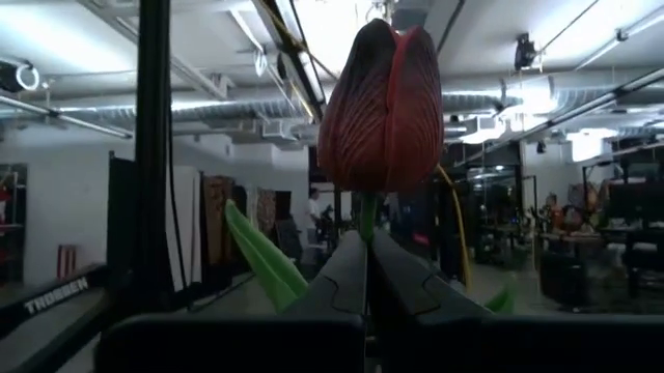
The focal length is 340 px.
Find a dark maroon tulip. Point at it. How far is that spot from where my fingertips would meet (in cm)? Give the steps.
Where the fingertips would meet: pixel (368, 245), depth ≈ 10.9 cm
Dark maroon tulip: pixel (386, 98), depth ≈ 9.5 cm
Forward = object depth - fingertip depth = 9.5 - 10.9 = -1.4 cm
Right of the fingertips ≈ 0.4 cm
Down from the fingertips ≈ -4.4 cm
Distance = √(forward² + right² + down²) = √((-1.4)² + 0.4² + (-4.4)²) = 4.6 cm
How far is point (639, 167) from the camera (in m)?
4.29
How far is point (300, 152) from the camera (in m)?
5.32
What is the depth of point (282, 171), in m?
5.30
